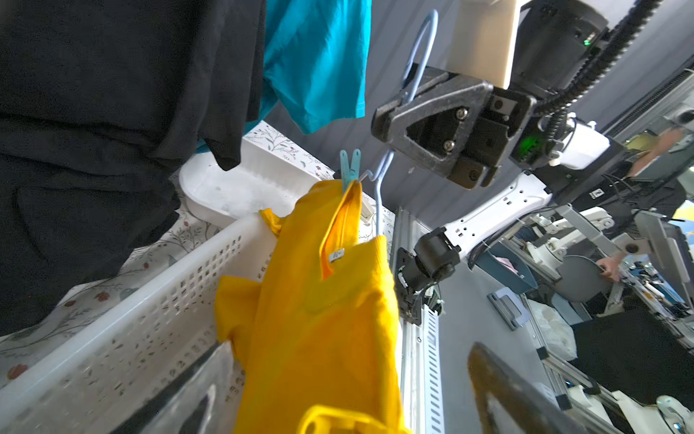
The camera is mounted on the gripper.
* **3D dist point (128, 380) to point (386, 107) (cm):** 32.1
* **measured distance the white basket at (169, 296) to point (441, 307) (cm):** 55.4
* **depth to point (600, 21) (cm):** 18.1
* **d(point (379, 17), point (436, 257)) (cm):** 55.7
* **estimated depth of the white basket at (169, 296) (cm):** 23.6
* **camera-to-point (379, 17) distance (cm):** 59.9
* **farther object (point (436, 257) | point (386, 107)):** point (436, 257)
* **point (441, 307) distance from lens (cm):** 59.3
